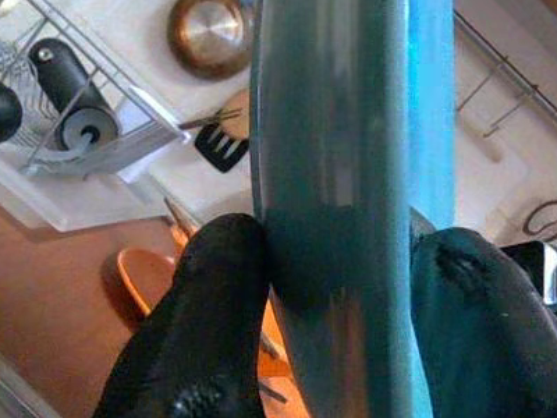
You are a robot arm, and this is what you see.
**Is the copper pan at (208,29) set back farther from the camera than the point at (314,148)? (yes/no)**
Yes

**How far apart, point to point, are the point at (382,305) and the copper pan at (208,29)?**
81.1 centimetres

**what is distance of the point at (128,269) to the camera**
44.6 centimetres

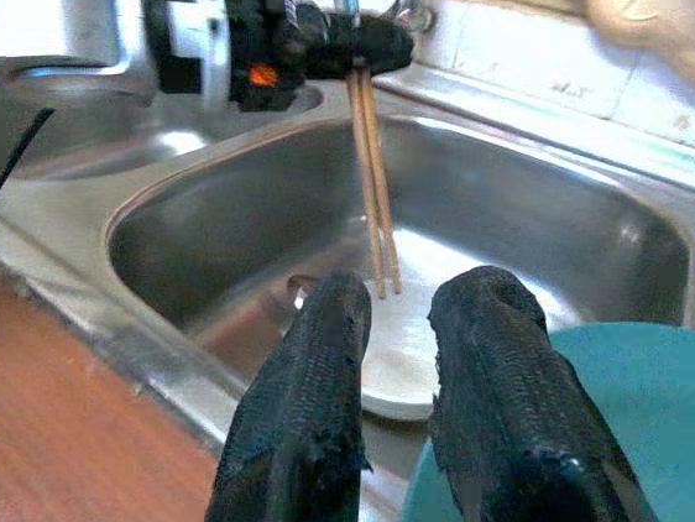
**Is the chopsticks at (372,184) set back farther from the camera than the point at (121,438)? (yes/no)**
Yes

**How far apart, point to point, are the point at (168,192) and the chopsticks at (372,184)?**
16.6 centimetres

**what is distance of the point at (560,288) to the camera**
49.0 centimetres

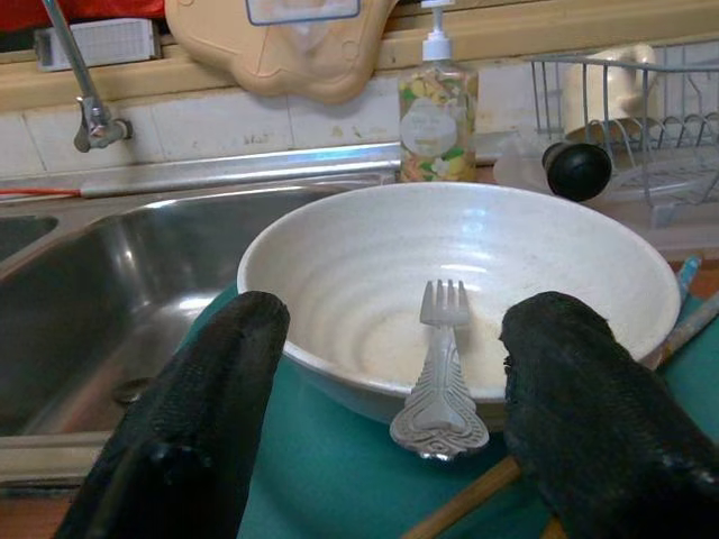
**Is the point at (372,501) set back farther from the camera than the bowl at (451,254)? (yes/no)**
No

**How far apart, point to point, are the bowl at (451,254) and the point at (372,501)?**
13.6 centimetres

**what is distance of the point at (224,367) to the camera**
7.1 centimetres

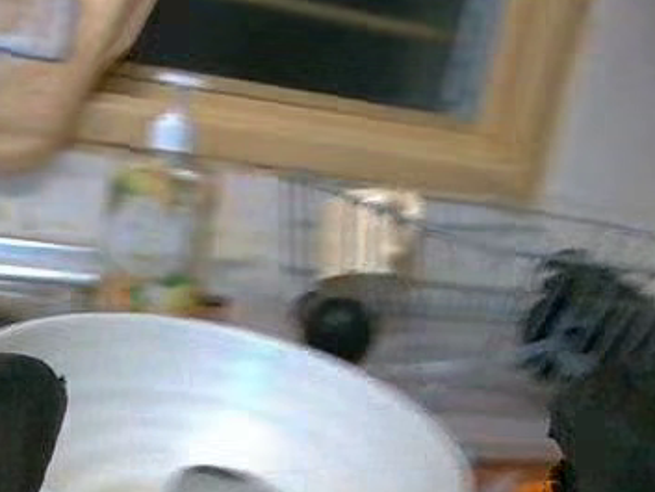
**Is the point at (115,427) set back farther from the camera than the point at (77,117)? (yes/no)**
No

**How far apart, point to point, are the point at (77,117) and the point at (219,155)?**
12.3 centimetres

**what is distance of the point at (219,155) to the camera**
65.1 centimetres

